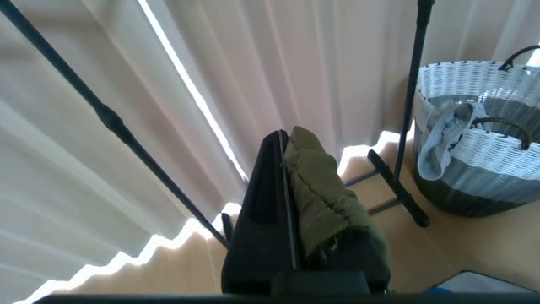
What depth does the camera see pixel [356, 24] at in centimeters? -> 81.0 cm
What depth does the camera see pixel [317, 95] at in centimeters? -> 93.6 cm
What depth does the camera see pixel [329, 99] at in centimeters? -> 95.3 cm
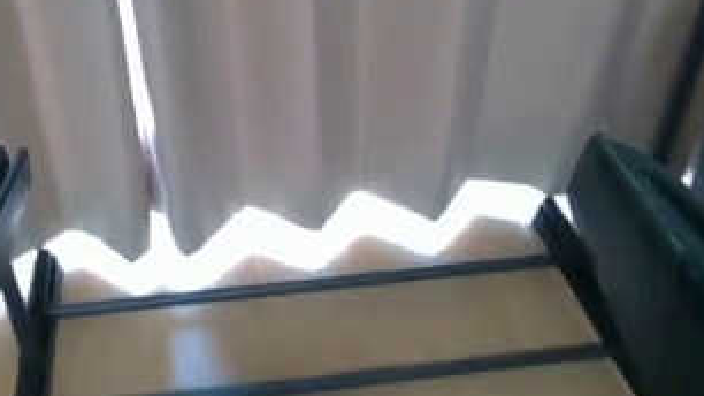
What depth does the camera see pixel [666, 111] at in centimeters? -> 86.9 cm
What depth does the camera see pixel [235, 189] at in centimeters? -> 105.7 cm
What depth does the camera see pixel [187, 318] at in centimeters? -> 98.6 cm
